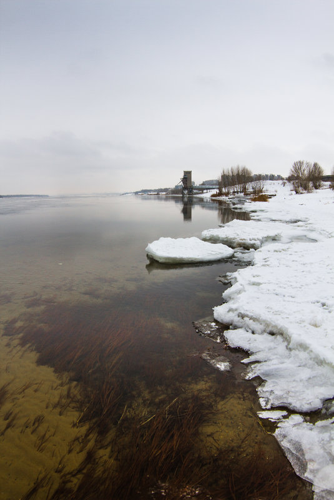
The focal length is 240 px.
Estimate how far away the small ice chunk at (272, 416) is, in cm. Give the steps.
Edges: (257, 414), (287, 414)
Actual size ≈ 39.1 cm
Size in pixels = 287 − 257 = 30 px
Depth = focal length × actual size / size in pixels = 240 × 39.1 / 30 = 312.8 cm
